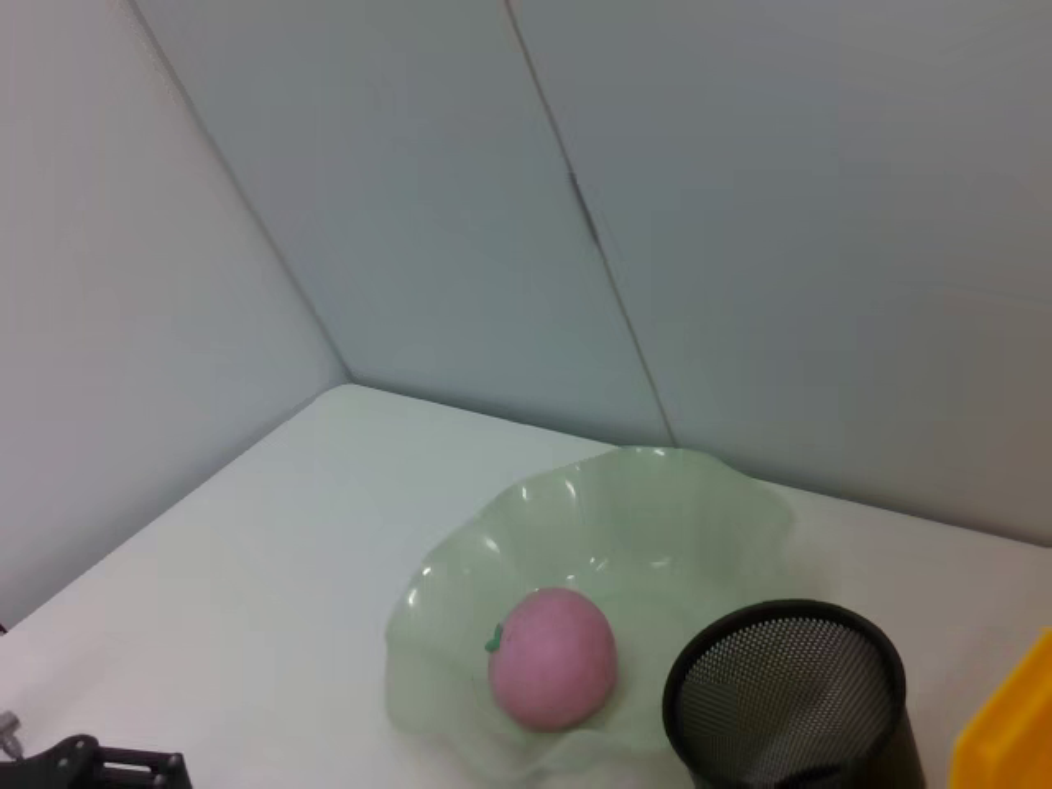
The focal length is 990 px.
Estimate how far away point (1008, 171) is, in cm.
42.1
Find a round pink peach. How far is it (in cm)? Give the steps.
Position in the image: (553, 664)
Opposite edges: (552, 589), (552, 730)
Apparent span = 730 − 589 = 141 px
True span ≈ 6.7 cm
Depth = focal length × true span / apparent span = 990 × 6.7 / 141 = 47.0 cm
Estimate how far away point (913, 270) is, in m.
0.477
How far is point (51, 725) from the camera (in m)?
0.672
